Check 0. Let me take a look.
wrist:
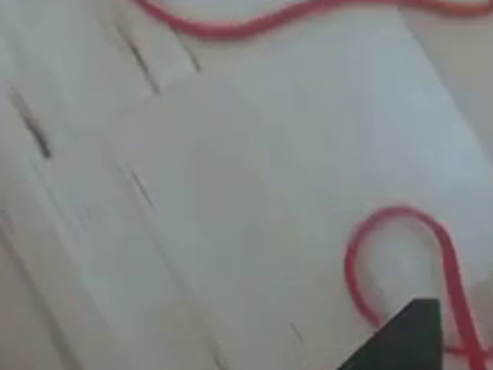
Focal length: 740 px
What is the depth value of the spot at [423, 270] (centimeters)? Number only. 15.6
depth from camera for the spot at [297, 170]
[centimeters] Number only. 16.4
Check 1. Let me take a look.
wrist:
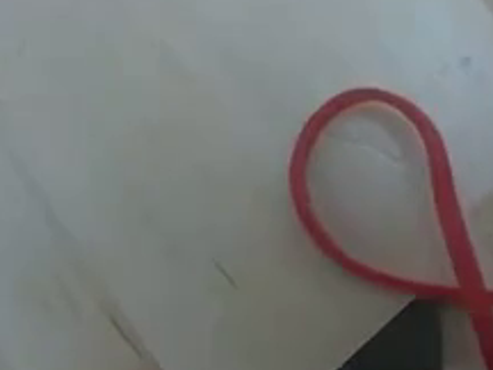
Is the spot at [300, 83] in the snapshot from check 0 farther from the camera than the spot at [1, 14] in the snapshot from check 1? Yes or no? Yes
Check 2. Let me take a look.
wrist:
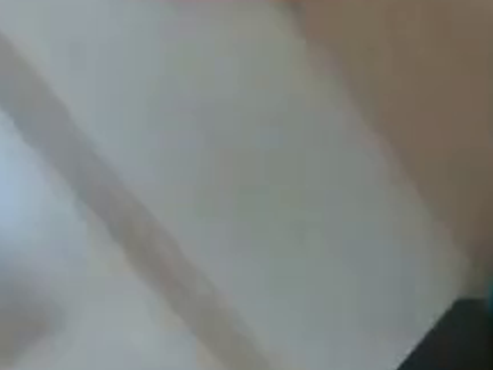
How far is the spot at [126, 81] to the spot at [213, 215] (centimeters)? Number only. 2.3
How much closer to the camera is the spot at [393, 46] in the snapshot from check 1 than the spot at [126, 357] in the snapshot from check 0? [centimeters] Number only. 5.4
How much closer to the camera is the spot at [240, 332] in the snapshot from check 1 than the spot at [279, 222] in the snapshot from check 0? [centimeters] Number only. 5.2
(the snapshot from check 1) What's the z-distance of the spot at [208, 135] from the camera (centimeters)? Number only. 11.3
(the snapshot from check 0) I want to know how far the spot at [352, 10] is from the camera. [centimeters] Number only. 16.8
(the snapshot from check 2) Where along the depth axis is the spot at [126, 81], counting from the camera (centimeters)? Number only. 11.3
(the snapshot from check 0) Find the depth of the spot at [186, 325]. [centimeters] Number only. 16.2
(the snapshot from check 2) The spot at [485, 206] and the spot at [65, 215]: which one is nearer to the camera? spot at [485, 206]
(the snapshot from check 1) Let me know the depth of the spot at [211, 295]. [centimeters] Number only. 11.2
